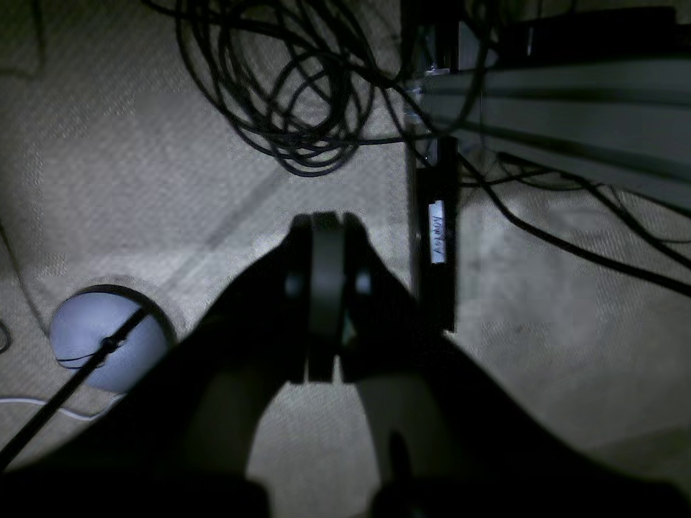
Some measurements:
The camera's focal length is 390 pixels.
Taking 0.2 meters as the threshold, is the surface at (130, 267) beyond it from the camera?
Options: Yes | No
Yes
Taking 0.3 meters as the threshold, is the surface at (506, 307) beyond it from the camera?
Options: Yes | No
Yes
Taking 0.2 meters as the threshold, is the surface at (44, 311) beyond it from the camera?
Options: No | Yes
Yes
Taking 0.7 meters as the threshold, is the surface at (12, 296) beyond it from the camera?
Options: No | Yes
No
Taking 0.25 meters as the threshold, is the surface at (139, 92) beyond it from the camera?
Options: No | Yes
Yes
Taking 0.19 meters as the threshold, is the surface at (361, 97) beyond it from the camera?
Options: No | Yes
Yes
